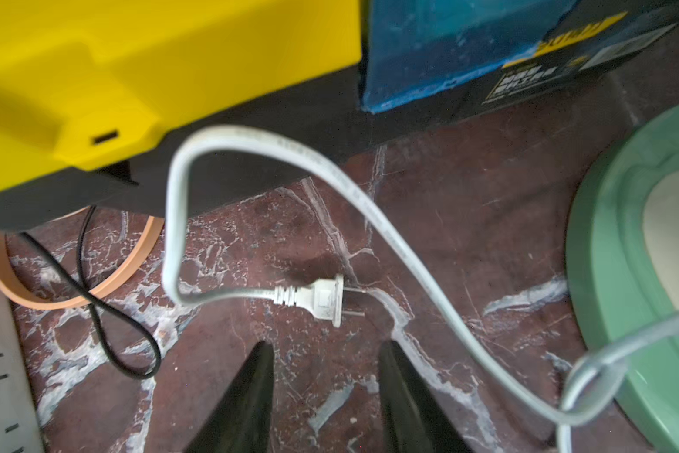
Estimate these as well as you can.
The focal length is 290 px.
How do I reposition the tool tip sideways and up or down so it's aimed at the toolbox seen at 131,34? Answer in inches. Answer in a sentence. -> Go 1.5 inches to the left and 3.4 inches up.
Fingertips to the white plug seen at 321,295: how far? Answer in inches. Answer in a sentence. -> Distance is 3.1 inches.
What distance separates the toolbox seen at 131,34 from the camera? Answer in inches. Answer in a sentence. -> The depth is 2.3 inches.
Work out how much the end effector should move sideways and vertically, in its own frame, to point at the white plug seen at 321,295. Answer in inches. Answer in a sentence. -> To line the gripper up with the white plug seen at 321,295 in its own frame, it should move 0.1 inches to the left and 1.7 inches down.
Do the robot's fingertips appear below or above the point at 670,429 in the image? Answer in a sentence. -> In the image, the robot's fingertips are above the point at 670,429.
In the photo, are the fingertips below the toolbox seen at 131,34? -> Yes.
